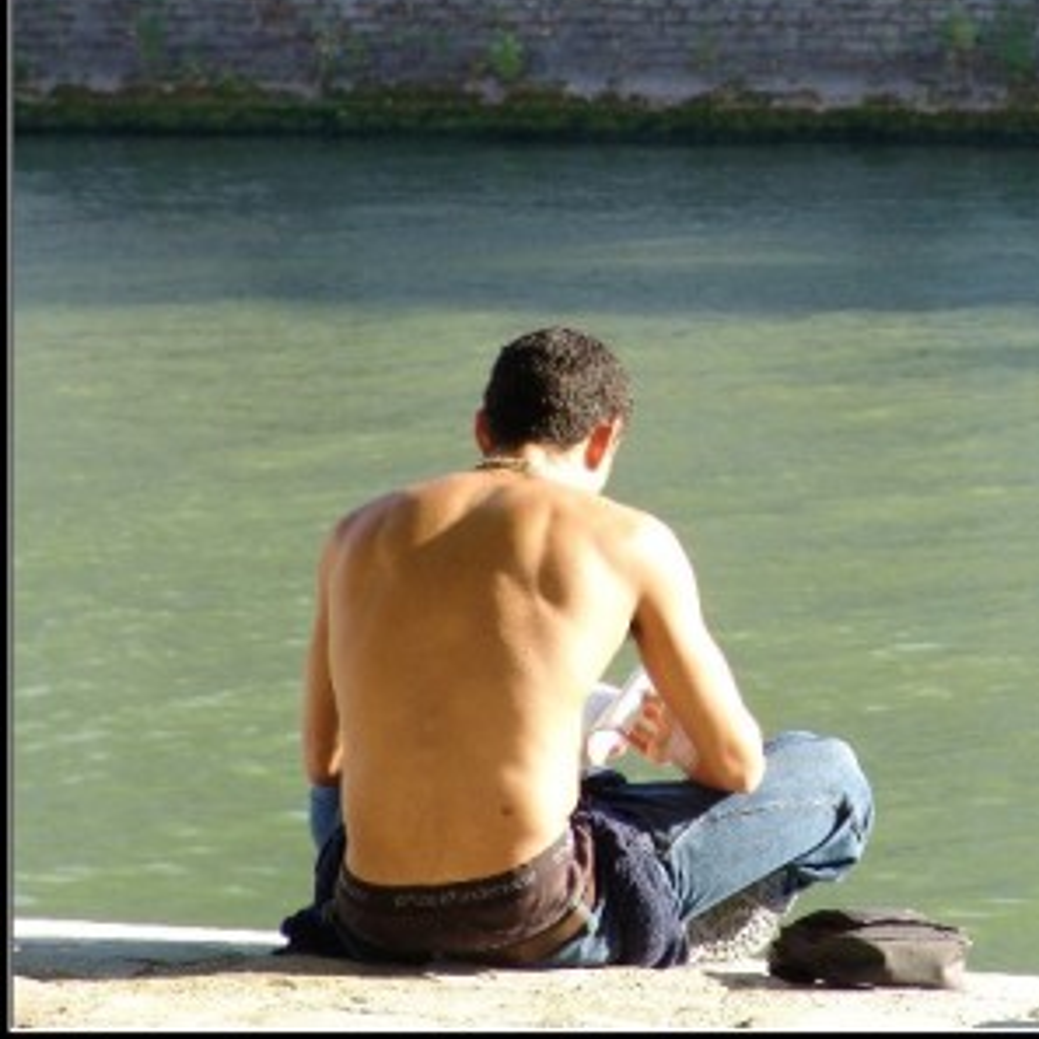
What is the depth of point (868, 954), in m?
10.81
